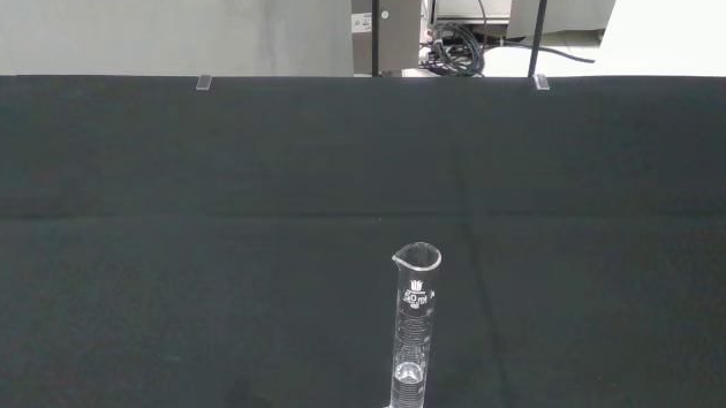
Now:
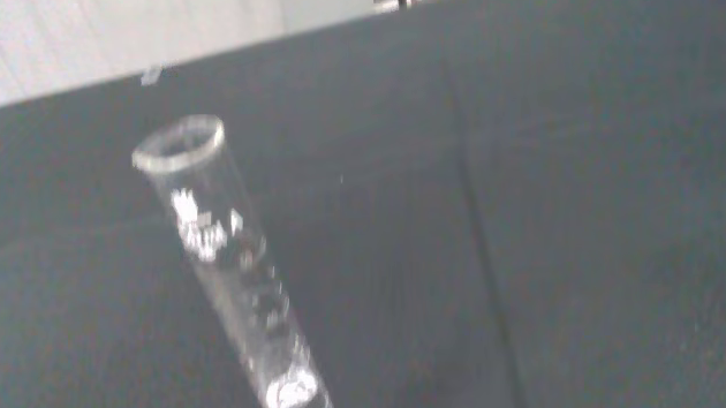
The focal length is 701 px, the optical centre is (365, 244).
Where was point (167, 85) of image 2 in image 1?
[221, 94]
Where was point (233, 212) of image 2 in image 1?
[433, 289]
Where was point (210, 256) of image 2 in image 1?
[415, 307]
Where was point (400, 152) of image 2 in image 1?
[421, 204]
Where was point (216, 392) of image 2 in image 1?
[311, 358]
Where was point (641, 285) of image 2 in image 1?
[577, 334]
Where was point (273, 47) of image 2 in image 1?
[310, 80]
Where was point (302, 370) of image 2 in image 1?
[422, 364]
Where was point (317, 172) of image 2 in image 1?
[361, 206]
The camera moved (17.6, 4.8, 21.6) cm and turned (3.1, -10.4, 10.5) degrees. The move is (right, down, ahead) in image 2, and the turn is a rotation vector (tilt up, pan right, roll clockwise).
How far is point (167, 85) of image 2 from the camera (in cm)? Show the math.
Same point in image 1: (221, 94)
Lens distortion: small
Without the rotation = (221, 94) rotated by (-3.1, 10.4, -10.5) degrees = (330, 152)
Shift in x = 330 − 167 = 163 px
Pixels from centre = 330 − 365 = -35 px
Depth = (focal length × move right − pixels from centre × move ahead) / shift = (701 × 17.6 − (-35) × 21.6) / 163 = (12337.6 − (-756)) / 163 = 13093.6 / 163 = 80.3 cm
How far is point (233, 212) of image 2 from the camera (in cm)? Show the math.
Same point in image 1: (433, 289)
Lens distortion: small
Without the rotation = (433, 289) rotated by (-3.1, 10.4, -10.5) degrees = (576, 304)
Shift in x = 576 − 233 = 343 px
Pixels from centre = 576 − 365 = 211 px
Depth = (focal length × move right − pixels from centre × move ahead) / shift = (701 × 17.6 − 211 × 21.6) / 343 = (12337.6 − 4557.6) / 343 = 7780 / 343 = 22.7 cm
